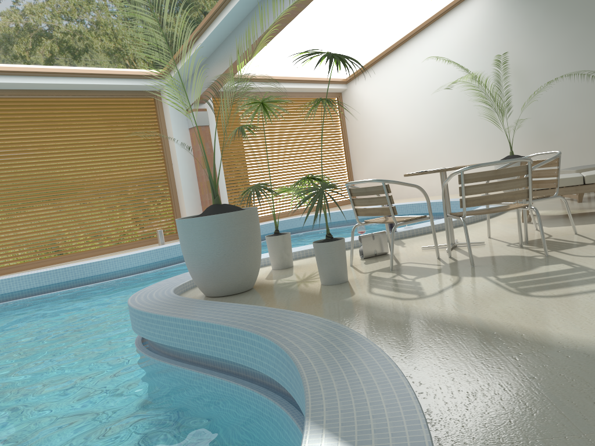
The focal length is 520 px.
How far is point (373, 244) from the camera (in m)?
4.808
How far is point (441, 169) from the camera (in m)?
4.604
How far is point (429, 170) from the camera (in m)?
4.683
